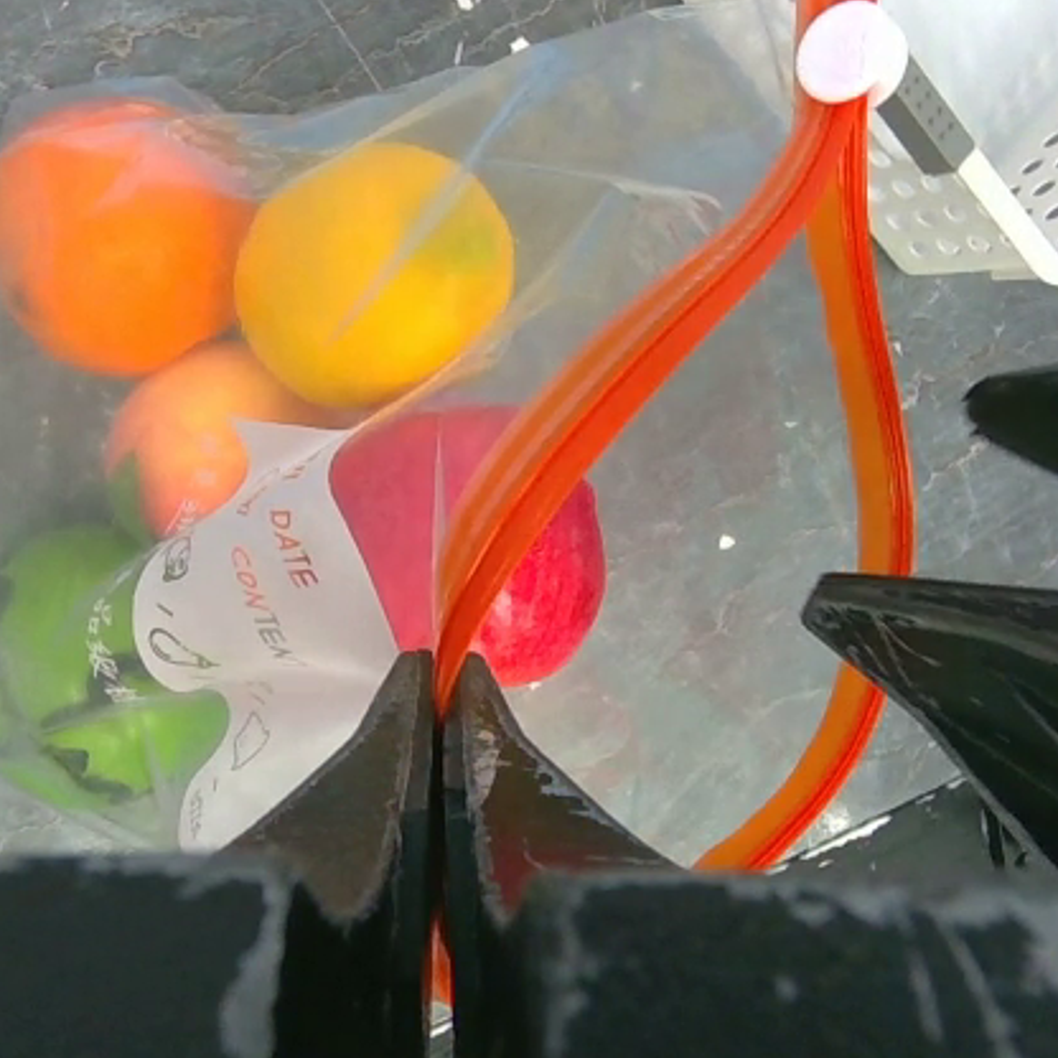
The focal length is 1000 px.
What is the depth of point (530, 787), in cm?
9.3
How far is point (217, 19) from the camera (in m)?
0.318
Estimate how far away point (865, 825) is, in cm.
44.8
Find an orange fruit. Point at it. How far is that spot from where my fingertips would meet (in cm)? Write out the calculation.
Where the fingertips would meet: pixel (439, 670), depth ≈ 14.9 cm
Orange fruit: pixel (110, 227), depth ≈ 29.1 cm
Forward = object depth − fingertip depth = 29.1 − 14.9 = 14.2 cm
Right of the fingertips ≈ -9.9 cm
Down from the fingertips ≈ -11.2 cm
Straight-line distance = √(forward² + right² + down²) = √(14.2² + (-9.9)² + (-11.2)²) = 20.6 cm
